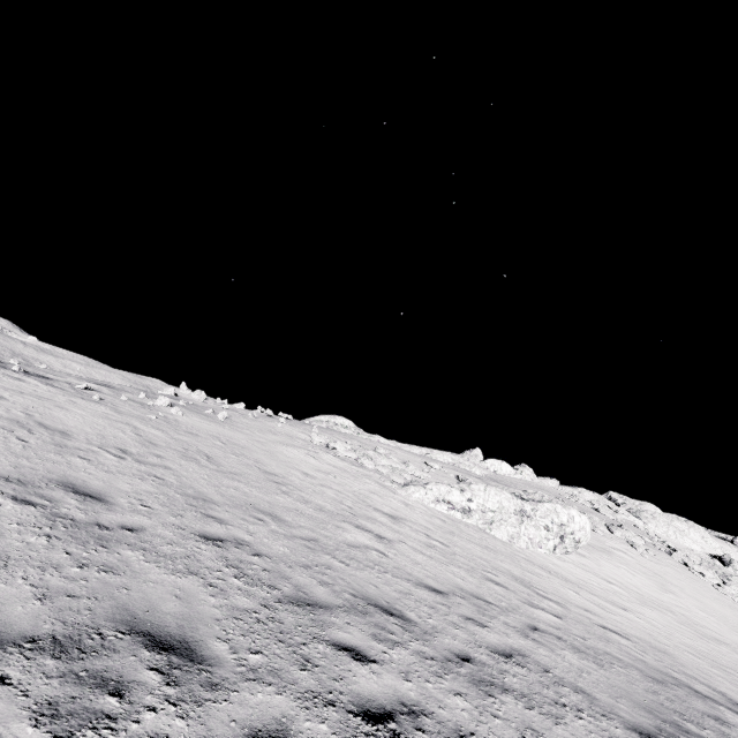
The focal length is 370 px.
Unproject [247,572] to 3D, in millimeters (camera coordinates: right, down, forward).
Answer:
(-1985, 3320, 6020)

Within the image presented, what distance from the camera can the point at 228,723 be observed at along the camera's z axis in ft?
10.3

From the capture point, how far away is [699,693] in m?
9.37

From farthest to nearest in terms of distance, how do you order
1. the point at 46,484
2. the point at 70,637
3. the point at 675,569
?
1. the point at 675,569
2. the point at 46,484
3. the point at 70,637

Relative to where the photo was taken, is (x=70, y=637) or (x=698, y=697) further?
(x=698, y=697)

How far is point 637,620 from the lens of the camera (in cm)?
1453

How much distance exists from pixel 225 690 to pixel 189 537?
11.3 feet

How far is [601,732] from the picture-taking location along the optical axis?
543 centimetres

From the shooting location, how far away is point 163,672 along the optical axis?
340cm

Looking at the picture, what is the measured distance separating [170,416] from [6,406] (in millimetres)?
6967

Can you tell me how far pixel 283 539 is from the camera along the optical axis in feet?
26.8

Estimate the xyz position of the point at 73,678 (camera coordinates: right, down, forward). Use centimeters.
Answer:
(-240, 251, 299)

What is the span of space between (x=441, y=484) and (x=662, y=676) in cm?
1114

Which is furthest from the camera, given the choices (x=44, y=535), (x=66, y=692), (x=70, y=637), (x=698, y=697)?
(x=698, y=697)

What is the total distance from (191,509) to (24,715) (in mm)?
5418

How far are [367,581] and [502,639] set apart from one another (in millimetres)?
2963

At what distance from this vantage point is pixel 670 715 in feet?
23.5

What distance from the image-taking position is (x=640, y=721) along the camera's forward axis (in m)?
6.33

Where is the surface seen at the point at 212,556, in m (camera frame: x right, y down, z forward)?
(-2.58, 3.09, 6.09)

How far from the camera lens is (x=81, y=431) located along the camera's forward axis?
33.2 feet

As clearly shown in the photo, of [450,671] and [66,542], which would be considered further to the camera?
[450,671]

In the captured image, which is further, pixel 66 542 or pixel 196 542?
pixel 196 542

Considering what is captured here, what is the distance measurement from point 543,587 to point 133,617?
14132mm
